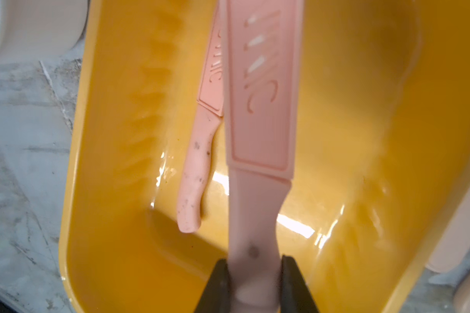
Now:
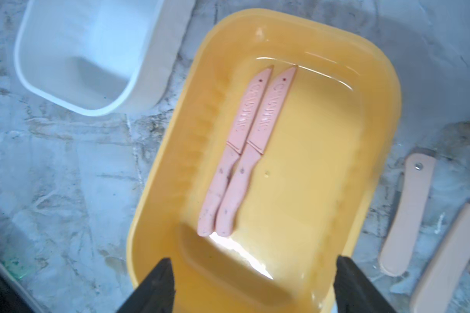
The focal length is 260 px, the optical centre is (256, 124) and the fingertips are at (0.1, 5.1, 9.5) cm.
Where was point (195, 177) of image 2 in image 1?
[160, 150]
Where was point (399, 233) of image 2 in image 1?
[461, 221]
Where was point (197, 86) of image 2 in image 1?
[120, 11]
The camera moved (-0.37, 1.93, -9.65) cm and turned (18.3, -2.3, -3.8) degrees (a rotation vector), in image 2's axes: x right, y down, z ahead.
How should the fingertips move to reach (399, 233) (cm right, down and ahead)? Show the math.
In image 1: (461, 221)
Lens distortion: small
Without the rotation = (461, 221) rotated by (-18.3, 2.3, 3.8) degrees = (515, 358)
Disparity in y = 358 − 233 = 125 px
Pixels from centre = 358 − 124 = 234 px
Depth = (focal length × move down − pixels from centre × move ahead) / disparity = (260 × 1.93 − 234 × (-9.65)) / 125 = (501.8 − (-2258.1)) / 125 = 2759.9 / 125 = 22.1 cm
Right of the camera ≈ 12.2 cm
Down from the camera ≈ 8.7 cm
From the fingertips = (right, down, depth) − fingertips = (12.2, 8.7, 22.1) − (0.1, 5.1, 9.5) = (12.1, 3.6, 12.6) cm
If I closed now, would that point be between the fingertips? no
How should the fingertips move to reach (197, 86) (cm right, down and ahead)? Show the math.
In image 1: (120, 11)
Lens distortion: small
Without the rotation = (120, 11) rotated by (-18.3, 2.3, 3.8) degrees = (148, 94)
Disparity in x = 148 − 197 = -49 px
Pixels from centre = 148 − 256 = -108 px
Depth = (focal length × move right − pixels from centre × move ahead) / disparity = (260 × (-0.37) − (-108) × (-9.65)) / (-49) = (-96.2 − 1042.2) / (-49) = -1138.4 / (-49) = 23.2 cm
Right of the camera ≈ -5.3 cm
Down from the camera ≈ -3.1 cm
From the fingertips = (right, down, depth) − fingertips = (-5.3, -3.1, 23.2) − (0.1, 5.1, 9.5) = (-5.4, -8.2, 13.7) cm
If I closed now, would that point be between the fingertips? no
